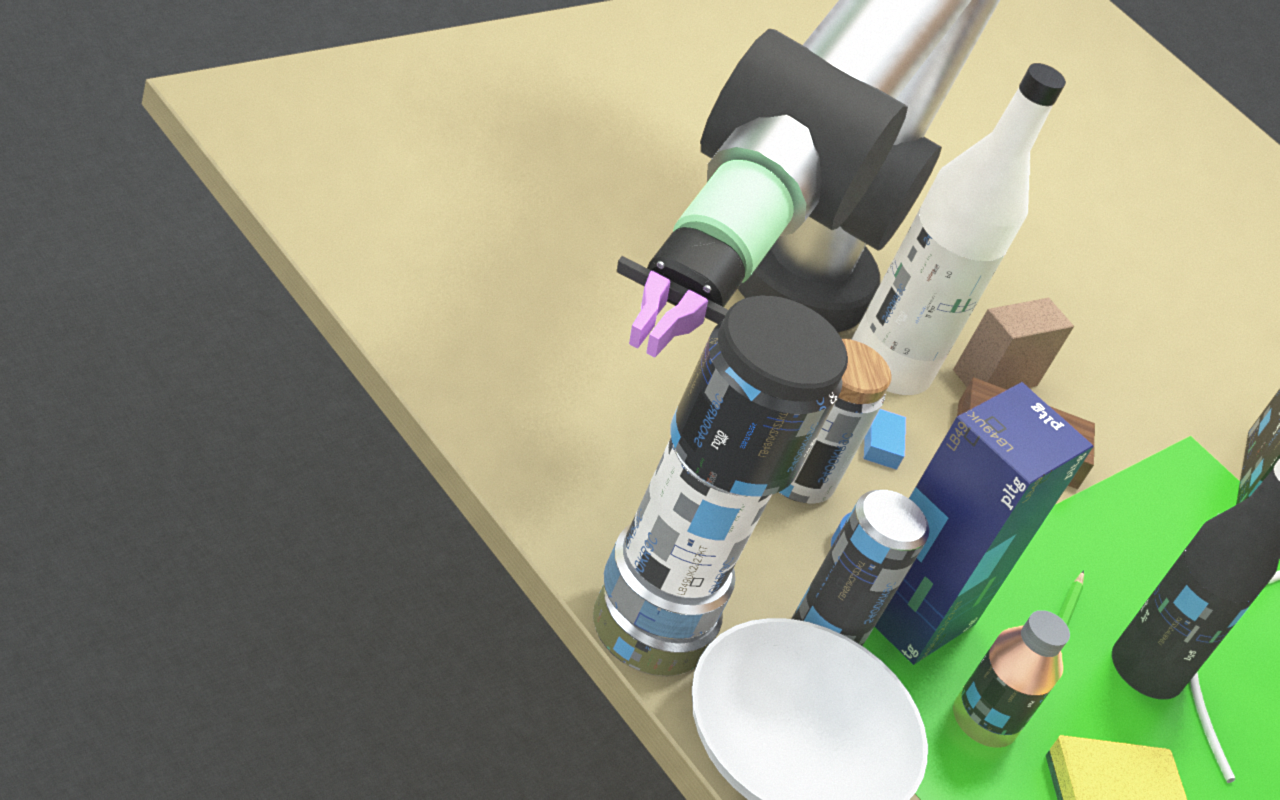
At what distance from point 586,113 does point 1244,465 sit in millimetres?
652

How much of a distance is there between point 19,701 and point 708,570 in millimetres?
904

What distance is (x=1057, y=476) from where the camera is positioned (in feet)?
4.442

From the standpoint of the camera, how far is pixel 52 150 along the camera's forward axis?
2.491 m

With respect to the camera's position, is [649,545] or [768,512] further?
[768,512]

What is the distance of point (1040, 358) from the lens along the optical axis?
1.691m

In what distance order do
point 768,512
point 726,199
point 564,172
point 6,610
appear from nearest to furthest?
point 726,199 < point 768,512 < point 564,172 < point 6,610

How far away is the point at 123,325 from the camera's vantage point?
7.600ft

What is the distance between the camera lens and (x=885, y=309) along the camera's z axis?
5.331ft

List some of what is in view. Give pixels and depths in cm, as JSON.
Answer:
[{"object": "bowl", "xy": [806, 716], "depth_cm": 137.4}, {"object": "can", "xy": [865, 565], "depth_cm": 134.7}]

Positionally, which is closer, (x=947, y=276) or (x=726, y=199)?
(x=726, y=199)

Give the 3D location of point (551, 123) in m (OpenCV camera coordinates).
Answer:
(-0.078, -0.244, 1.780)

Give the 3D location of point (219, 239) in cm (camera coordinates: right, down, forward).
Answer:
(-51.5, -19.7, 247.0)

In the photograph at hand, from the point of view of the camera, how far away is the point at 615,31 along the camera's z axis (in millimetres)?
1919

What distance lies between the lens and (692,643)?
1.348m

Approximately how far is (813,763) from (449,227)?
21.65 inches

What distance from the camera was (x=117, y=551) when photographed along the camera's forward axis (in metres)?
2.084

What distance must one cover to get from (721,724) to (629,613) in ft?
0.317
